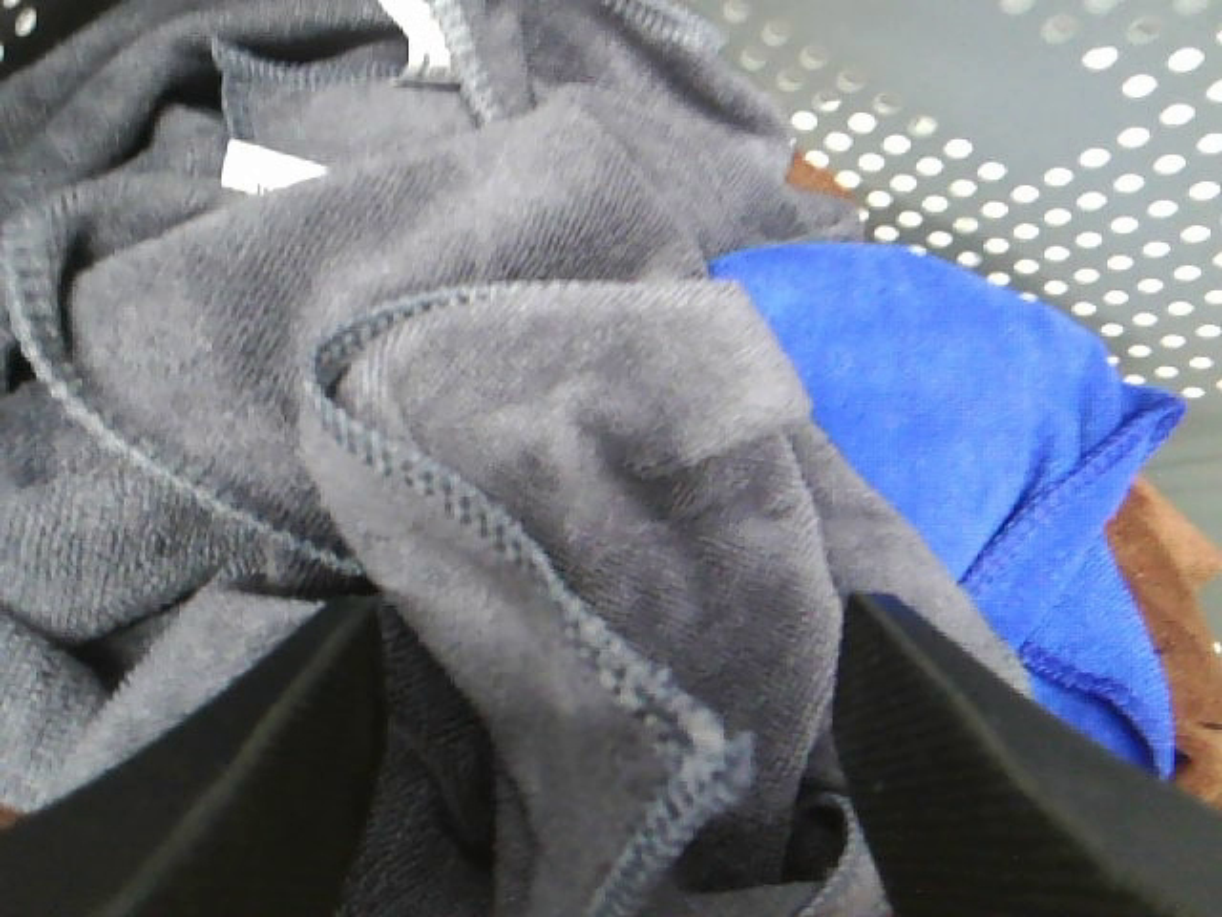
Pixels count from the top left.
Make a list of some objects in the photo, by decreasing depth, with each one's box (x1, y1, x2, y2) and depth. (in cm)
- brown cloth: [1107, 480, 1222, 808], 24.5 cm
- brown cloth: [787, 153, 852, 199], 23.6 cm
- blue cloth: [712, 245, 1184, 776], 21.7 cm
- gray cloth: [0, 0, 1022, 917], 15.6 cm

